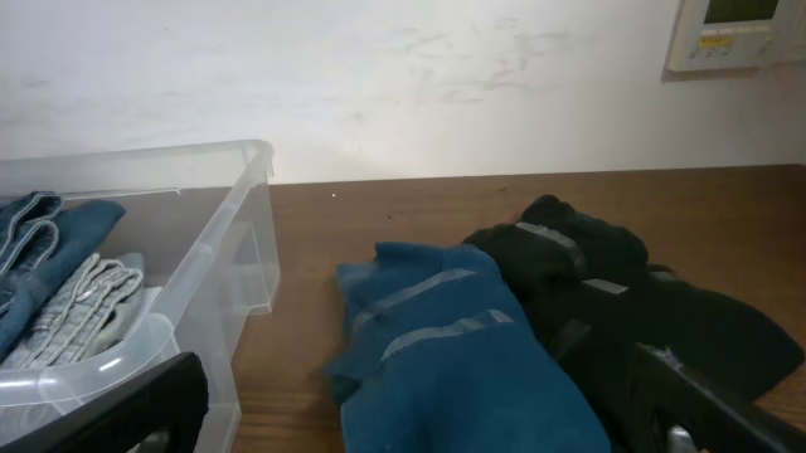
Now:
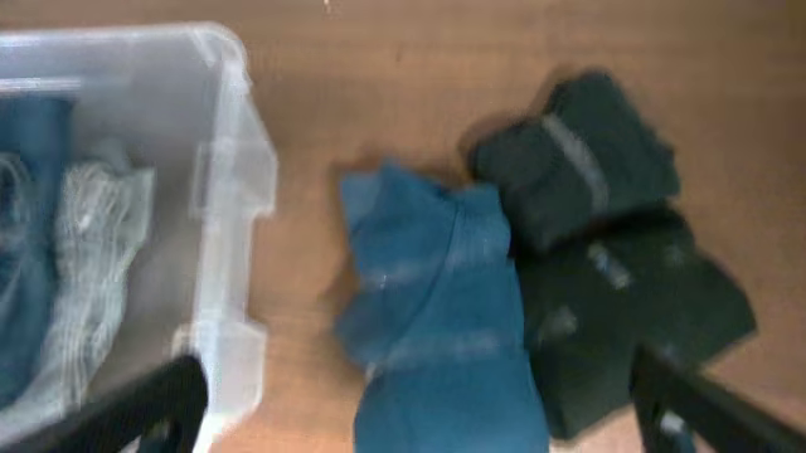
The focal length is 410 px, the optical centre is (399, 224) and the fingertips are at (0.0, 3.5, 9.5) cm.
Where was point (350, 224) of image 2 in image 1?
[349, 290]
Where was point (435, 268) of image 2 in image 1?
[429, 285]
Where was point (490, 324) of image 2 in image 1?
[489, 308]
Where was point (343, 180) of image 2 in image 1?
[341, 268]
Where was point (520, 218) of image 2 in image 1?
[509, 270]
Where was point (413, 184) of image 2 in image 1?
[408, 246]
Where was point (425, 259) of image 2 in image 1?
[419, 282]
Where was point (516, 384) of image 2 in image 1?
[532, 350]
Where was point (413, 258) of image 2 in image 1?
[408, 284]
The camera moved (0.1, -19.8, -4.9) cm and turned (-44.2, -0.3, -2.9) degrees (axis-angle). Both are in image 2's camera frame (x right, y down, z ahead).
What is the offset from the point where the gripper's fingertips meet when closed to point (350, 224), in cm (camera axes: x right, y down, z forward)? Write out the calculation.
In image 1: (349, 290)
Lens distortion: small
Without the rotation = (349, 290) rotated by (44.2, 0.3, 2.9) degrees = (347, -67)
Parallax in y = -67 - 224 = -291 px
Pixels from centre = -67 - 224 = -291 px
Depth = (focal length · move down - pixels from centre · move ahead) / parallax = (410 · (-19.8) - (-291) · (-4.9)) / (-291) = (-8118 - 1425.9) / (-291) = -9543.9 / (-291) = 32.8 cm
Right of the camera = (x - centre x) · depth / focal length = (350 - 399) · 32.8 / 410 = -3.9 cm
Down from the camera = (y - centre y) · depth / focal length = (224 - 224) · 32.8 / 410 = 0.0 cm
From the fingertips = (right, down, depth) - fingertips = (-3.9, 0.0, 32.8) - (0.0, 3.5, 9.5) = (-3.9, -3.5, 23.3) cm
If I closed now, would that point be between the fingertips? no
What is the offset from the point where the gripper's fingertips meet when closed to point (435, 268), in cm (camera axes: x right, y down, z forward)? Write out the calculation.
In image 1: (429, 285)
Lens distortion: small
Without the rotation = (429, 285) rotated by (44.2, 0.3, 2.9) degrees = (444, -69)
Parallax in y = -69 - 268 = -337 px
Pixels from centre = -69 - 224 = -293 px
Depth = (focal length · move down - pixels from centre · move ahead) / parallax = (410 · (-19.8) - (-293) · (-4.9)) / (-337) = (-8118 - 1435.7) / (-337) = -9553.7 / (-337) = 28.3 cm
Right of the camera = (x - centre x) · depth / focal length = (435 - 399) · 28.3 / 410 = 2.5 cm
Down from the camera = (y - centre y) · depth / focal length = (268 - 224) · 28.3 / 410 = 3.0 cm
From the fingertips = (right, down, depth) - fingertips = (2.5, 3.0, 28.3) - (0.0, 3.5, 9.5) = (2.5, -0.5, 18.8) cm
If I closed now, would that point be between the fingertips? no
